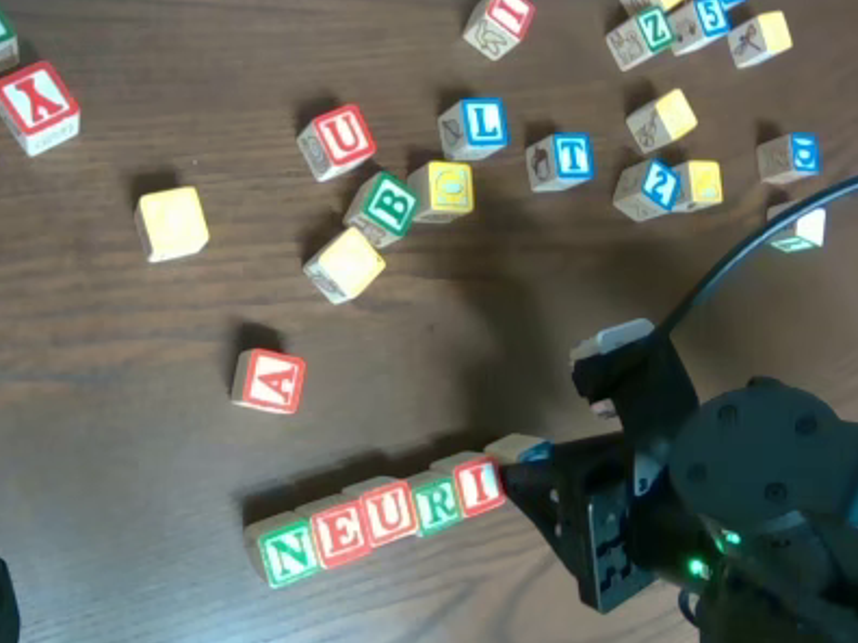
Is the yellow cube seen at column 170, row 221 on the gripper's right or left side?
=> left
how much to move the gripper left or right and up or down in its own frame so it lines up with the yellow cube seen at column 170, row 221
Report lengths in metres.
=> 0.094 to the left; 0.029 down
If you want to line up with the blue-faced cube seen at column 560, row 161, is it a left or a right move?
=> right
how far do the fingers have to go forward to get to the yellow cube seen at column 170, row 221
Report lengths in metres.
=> 0.285
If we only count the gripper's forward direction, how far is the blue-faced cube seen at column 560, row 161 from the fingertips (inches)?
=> 15.6
